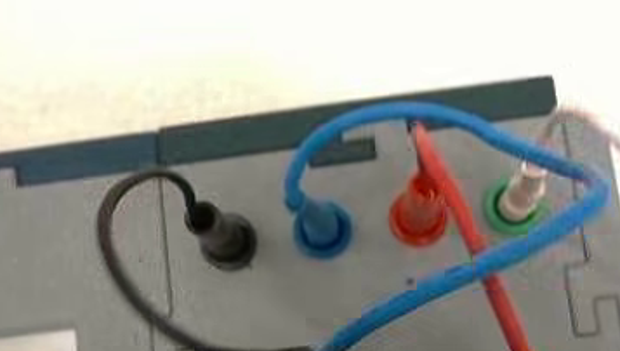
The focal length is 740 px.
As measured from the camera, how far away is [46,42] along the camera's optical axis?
0.291m

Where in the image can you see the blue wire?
(386, 113)

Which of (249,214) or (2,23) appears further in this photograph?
(2,23)

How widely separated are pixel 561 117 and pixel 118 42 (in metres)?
0.172

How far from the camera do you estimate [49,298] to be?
0.181m

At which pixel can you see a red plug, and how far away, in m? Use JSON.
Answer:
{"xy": [417, 212], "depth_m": 0.174}

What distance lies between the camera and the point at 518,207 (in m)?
0.173

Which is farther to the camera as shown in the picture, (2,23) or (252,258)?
(2,23)

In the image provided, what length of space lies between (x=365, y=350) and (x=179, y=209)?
2.26 inches

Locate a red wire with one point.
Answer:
(495, 298)

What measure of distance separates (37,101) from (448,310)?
187mm

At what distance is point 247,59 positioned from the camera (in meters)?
0.274

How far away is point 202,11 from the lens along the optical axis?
28.1cm

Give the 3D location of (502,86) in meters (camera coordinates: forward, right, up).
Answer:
(0.188, 0.048, 0.022)

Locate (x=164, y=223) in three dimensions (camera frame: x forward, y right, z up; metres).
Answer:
(0.184, -0.036, -0.012)

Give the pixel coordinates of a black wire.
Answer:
[122, 280]

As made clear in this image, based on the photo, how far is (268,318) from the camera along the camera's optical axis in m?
0.176

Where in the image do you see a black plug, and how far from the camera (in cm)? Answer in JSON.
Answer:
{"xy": [221, 231], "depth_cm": 16.0}

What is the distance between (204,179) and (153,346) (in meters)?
0.043

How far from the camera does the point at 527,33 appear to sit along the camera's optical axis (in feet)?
0.835

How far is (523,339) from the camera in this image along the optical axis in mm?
164
